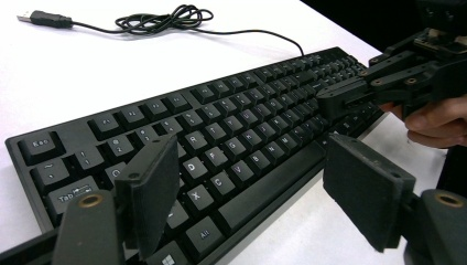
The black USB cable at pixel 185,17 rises 0.7 inches from the work surface.
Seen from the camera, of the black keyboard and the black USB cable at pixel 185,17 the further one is the black USB cable.
